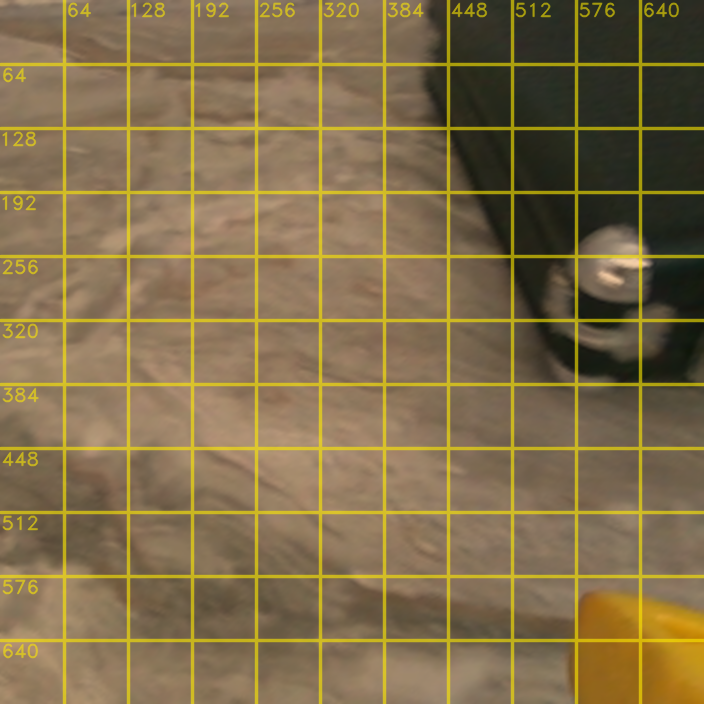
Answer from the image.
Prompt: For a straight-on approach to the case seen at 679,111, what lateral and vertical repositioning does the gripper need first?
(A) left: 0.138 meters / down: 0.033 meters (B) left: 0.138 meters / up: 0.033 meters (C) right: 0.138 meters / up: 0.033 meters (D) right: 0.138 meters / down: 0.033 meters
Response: (C) right: 0.138 meters / up: 0.033 meters

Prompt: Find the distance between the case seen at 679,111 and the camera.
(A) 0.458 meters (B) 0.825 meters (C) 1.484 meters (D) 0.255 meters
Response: (D) 0.255 meters

